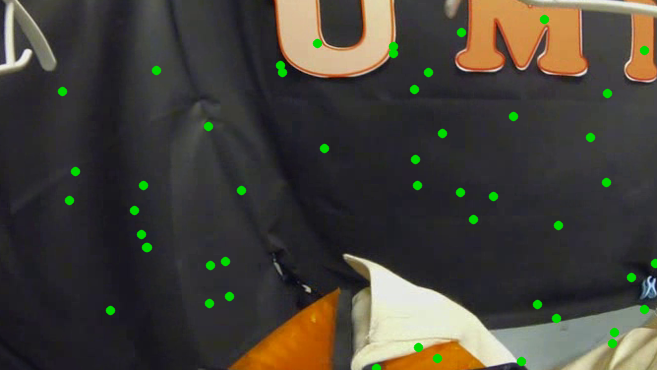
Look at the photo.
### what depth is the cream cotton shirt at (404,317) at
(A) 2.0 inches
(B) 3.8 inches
(B) 3.8 inches

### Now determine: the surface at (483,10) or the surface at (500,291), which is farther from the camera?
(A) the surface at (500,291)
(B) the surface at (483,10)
(A) the surface at (500,291)

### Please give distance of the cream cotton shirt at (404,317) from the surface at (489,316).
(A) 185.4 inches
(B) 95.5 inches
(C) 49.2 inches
(C) 49.2 inches

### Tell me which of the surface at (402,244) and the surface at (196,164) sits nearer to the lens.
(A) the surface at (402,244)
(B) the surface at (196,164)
(B) the surface at (196,164)

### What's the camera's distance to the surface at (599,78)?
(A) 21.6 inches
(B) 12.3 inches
(A) 21.6 inches

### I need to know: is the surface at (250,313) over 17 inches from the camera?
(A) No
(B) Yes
(B) Yes

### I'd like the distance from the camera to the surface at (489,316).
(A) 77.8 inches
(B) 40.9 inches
(B) 40.9 inches

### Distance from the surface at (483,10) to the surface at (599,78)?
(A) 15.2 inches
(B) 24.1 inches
(A) 15.2 inches

